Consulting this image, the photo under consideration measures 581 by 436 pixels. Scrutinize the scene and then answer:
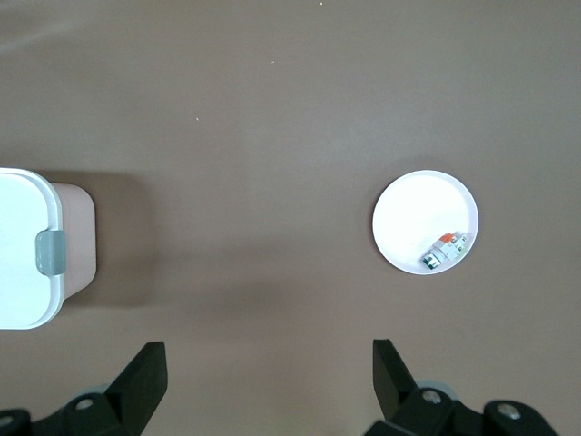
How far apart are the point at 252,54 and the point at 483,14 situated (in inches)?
15.74

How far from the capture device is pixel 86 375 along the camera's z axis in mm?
689

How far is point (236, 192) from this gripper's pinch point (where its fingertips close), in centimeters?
49.8

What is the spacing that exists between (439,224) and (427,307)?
15.5cm

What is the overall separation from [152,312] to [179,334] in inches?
2.67

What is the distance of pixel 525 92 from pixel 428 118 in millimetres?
169

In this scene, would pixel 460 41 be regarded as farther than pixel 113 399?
Yes

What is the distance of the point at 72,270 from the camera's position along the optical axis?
564 millimetres

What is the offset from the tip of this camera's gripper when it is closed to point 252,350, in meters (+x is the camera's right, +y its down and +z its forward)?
(-0.065, 0.190, 0.506)

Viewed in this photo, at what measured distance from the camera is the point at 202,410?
2.252 ft

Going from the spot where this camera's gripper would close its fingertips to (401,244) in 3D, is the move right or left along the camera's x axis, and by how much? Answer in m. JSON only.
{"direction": "right", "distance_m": 0.208}

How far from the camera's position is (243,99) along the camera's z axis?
62.4 centimetres

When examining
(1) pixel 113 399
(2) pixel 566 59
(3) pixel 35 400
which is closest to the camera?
(1) pixel 113 399

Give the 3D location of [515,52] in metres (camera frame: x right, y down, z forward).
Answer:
(0.381, -0.286, 0.596)

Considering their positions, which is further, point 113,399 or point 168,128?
point 168,128

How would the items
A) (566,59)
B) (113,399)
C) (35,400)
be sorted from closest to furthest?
(113,399) → (566,59) → (35,400)

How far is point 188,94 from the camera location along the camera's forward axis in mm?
626

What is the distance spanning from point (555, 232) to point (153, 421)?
2.759 feet

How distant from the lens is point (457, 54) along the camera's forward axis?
1.970ft

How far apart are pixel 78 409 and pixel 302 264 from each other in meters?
0.555

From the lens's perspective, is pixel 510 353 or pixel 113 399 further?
pixel 510 353

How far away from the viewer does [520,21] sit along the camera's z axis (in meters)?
0.591

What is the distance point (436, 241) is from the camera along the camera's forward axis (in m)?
0.629

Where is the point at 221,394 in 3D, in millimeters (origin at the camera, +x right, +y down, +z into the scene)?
(-139, 342, 682)

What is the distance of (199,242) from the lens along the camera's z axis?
65.3 cm

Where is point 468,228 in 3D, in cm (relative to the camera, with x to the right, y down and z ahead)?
(31.3, 1.6, 62.0)

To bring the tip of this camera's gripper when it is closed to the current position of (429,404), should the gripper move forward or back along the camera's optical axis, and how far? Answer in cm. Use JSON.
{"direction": "back", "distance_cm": 6.3}
